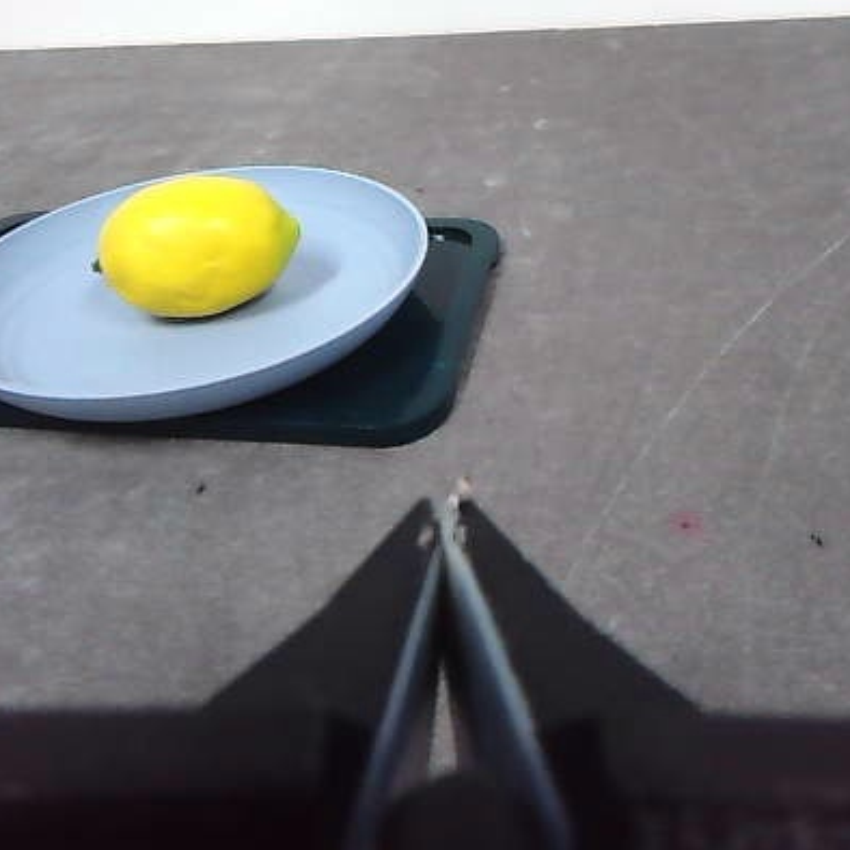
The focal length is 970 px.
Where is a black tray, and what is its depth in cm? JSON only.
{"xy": [380, 398], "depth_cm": 36.3}
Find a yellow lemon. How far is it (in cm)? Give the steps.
Location: (190, 247)
Edges: (100, 245), (294, 245)
Apparent size = 294 - 100 = 194 px
Actual size ≈ 7.7 cm
Distance from the camera = focal length · actual size / apparent size = 970 · 7.7 / 194 = 38.5 cm
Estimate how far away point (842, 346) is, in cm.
37.4
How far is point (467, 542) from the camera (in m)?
0.114
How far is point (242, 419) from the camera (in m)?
0.360
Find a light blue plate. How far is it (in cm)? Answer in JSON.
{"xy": [31, 326], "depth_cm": 41.5}
